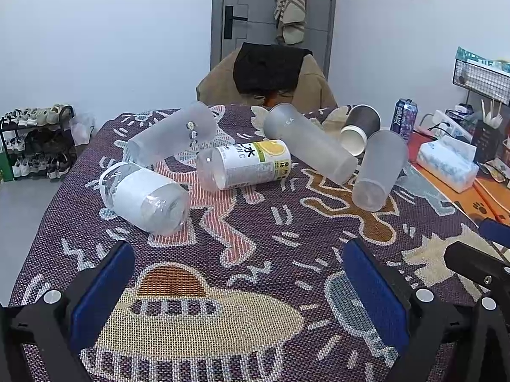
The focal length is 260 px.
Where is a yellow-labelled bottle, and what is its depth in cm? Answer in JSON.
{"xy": [244, 163], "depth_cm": 36.0}
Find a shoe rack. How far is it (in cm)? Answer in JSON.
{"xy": [37, 141], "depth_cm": 150.6}
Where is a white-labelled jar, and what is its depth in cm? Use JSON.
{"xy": [144, 195], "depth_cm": 27.1}
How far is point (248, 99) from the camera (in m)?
1.117
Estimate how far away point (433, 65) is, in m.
0.883
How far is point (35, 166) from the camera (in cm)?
156.8
